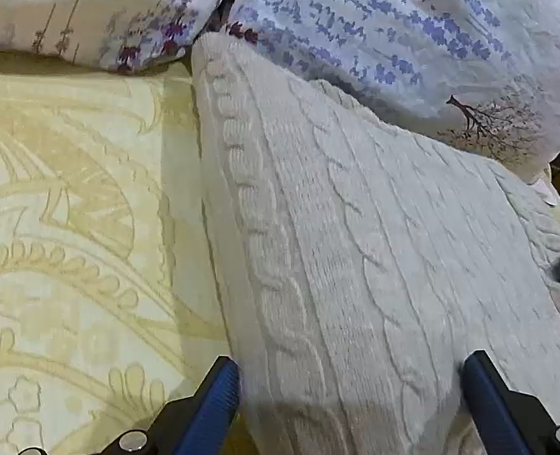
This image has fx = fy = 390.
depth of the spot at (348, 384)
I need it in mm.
Depth: 106 mm.
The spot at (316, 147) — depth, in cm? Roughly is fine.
Roughly 16 cm.
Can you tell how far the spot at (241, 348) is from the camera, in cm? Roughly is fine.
It's about 12 cm away.
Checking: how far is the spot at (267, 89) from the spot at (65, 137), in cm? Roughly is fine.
About 10 cm.
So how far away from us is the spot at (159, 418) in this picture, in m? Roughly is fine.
The spot at (159, 418) sits about 0.09 m away.
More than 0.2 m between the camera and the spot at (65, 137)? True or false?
false
